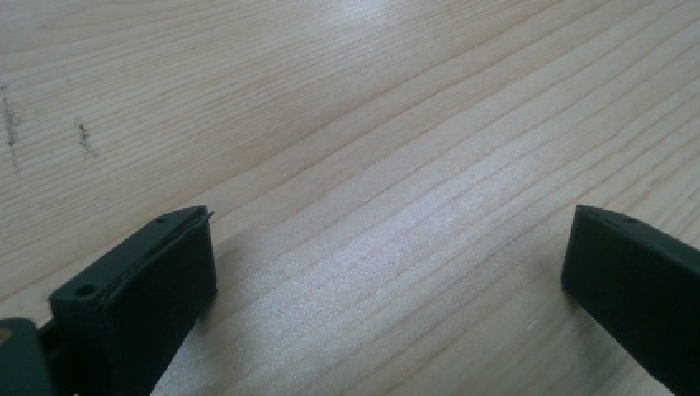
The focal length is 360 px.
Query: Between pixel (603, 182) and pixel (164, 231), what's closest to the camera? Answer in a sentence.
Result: Of pixel (164, 231) and pixel (603, 182), the one nearer the lens is pixel (164, 231).
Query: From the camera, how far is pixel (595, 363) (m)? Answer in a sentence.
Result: From the viewpoint of this photo, pixel (595, 363) is 0.086 m away.
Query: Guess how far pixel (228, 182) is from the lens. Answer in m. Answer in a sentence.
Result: The estimated depth of pixel (228, 182) from the camera is 0.109 m.
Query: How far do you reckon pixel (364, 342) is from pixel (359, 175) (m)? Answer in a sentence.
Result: The actual distance between pixel (364, 342) and pixel (359, 175) is close to 0.048 m.
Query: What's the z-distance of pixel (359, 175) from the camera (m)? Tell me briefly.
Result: Pixel (359, 175) is at a depth of 0.110 m.
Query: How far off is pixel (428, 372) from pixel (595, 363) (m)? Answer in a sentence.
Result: Measured in 3D, the distance from pixel (595, 363) to pixel (428, 372) is 0.041 m.
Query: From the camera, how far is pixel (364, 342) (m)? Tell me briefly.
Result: The image puts pixel (364, 342) at a depth of 0.089 m.
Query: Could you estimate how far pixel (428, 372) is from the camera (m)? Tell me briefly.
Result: The camera is separated from pixel (428, 372) by 0.086 m.
